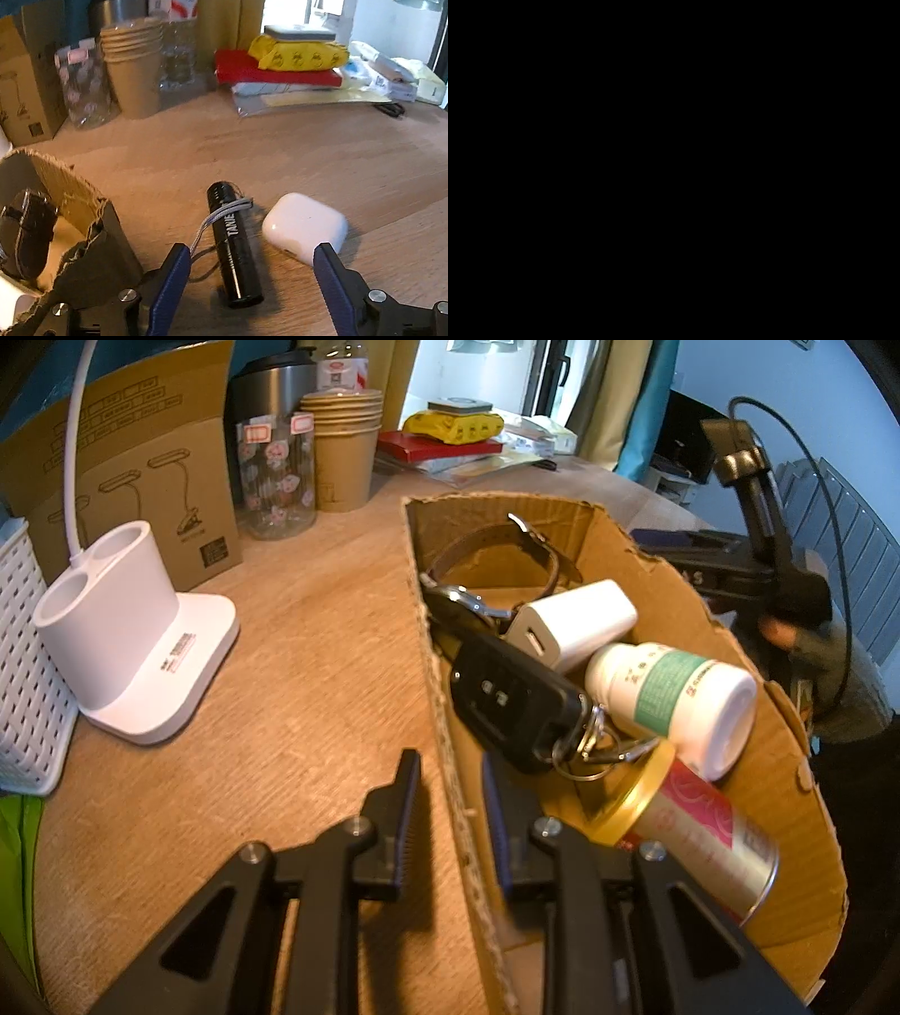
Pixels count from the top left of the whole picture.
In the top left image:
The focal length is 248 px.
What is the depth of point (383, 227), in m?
0.176
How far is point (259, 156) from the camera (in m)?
0.232
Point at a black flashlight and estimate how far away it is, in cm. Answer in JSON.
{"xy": [235, 252], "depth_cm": 13.8}
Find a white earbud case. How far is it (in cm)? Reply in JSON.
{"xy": [303, 224], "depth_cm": 15.0}
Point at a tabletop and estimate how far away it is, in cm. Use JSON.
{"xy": [395, 179], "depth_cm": 21.7}
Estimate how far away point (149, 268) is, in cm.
14.3
